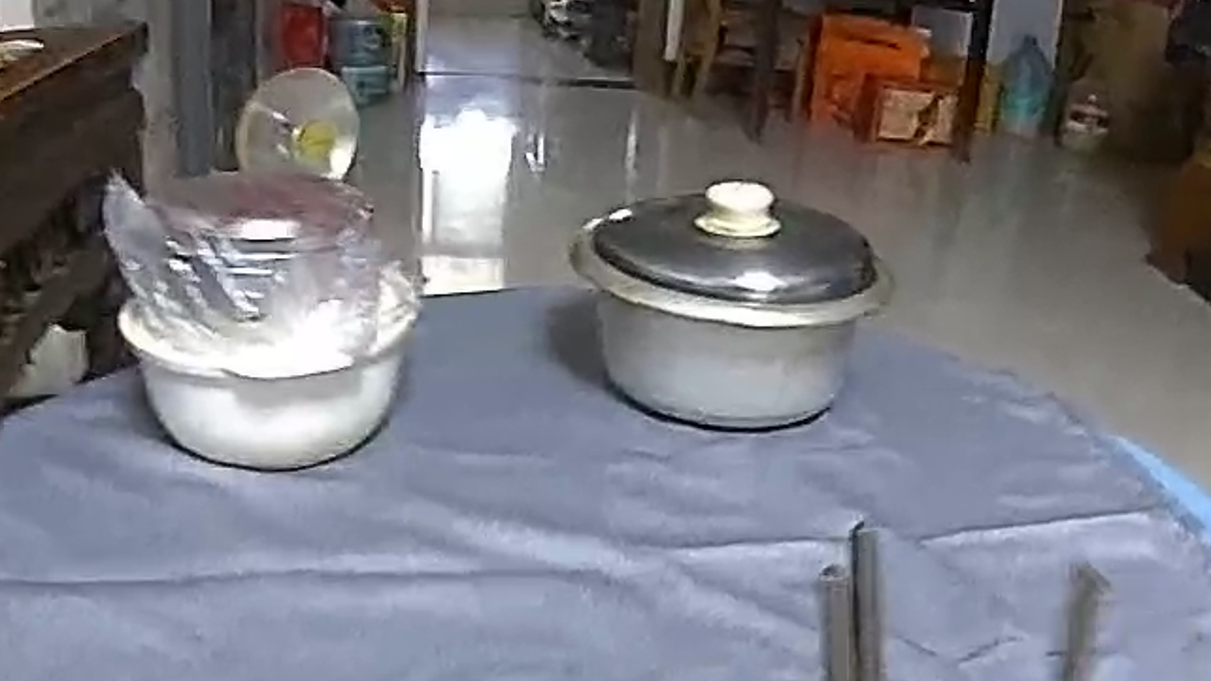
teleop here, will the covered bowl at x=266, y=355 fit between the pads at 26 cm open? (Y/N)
Y

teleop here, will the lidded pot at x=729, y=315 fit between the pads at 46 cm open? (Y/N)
Y

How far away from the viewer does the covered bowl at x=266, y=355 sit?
62.9 cm

